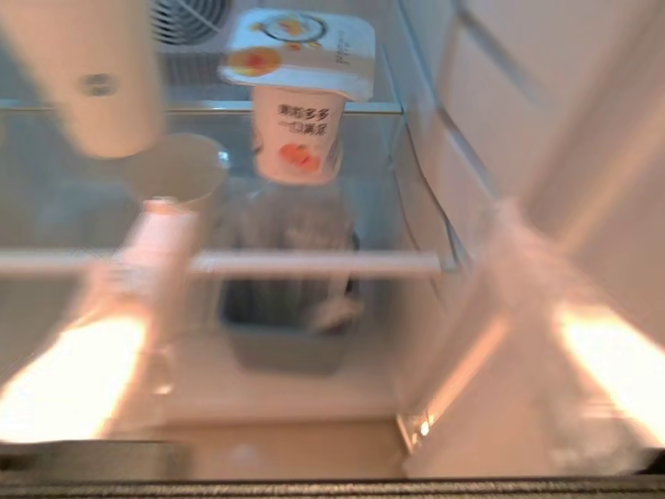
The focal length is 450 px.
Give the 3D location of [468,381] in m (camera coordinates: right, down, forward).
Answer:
(0.059, 0.057, 0.200)

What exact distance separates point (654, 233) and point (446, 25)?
131mm

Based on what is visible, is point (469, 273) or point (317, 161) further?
point (317, 161)

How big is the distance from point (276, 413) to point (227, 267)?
6.24 inches

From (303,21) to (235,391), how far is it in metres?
0.239

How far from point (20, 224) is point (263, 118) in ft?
0.910

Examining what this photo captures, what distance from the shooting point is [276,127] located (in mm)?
208

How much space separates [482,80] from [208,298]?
267mm

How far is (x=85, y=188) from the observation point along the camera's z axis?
41.6 cm

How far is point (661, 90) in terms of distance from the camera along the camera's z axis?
3.85 inches

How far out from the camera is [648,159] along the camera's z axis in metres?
0.102

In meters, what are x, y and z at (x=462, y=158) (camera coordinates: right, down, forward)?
(0.053, -0.037, 0.189)

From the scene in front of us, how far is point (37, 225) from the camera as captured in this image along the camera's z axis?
0.380 meters

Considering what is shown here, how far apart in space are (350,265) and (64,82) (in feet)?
0.506

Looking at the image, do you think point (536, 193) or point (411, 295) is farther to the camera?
point (411, 295)

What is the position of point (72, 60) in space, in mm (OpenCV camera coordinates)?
(-113, -82, 187)

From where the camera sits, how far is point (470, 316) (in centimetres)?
20.2

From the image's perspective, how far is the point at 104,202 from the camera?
1.340 feet

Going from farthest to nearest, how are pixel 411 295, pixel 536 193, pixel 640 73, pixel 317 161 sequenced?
1. pixel 411 295
2. pixel 317 161
3. pixel 536 193
4. pixel 640 73

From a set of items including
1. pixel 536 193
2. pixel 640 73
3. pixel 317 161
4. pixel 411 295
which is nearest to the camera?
pixel 640 73

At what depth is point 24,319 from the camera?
0.333m

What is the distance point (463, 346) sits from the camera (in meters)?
0.210

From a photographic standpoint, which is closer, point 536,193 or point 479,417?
point 536,193
